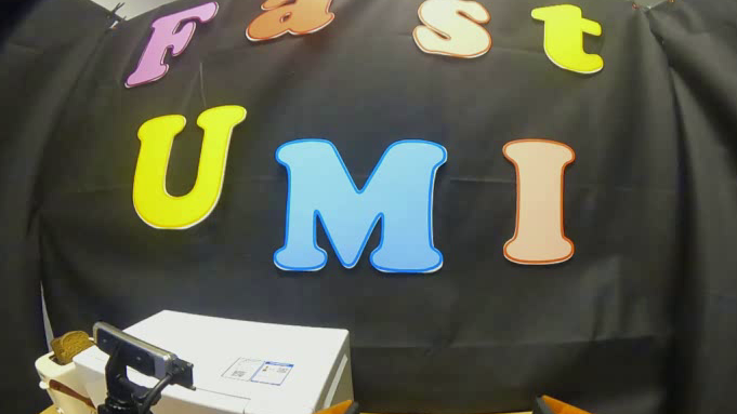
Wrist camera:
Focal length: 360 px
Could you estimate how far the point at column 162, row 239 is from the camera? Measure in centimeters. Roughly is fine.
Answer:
71
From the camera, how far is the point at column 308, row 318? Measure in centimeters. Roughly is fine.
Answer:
66
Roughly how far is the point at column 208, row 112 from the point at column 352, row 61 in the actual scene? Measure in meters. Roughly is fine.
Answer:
0.35
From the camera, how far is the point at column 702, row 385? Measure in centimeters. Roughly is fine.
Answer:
37
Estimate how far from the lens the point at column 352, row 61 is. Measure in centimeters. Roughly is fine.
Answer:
72
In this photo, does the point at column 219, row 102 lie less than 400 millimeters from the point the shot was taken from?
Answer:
No.
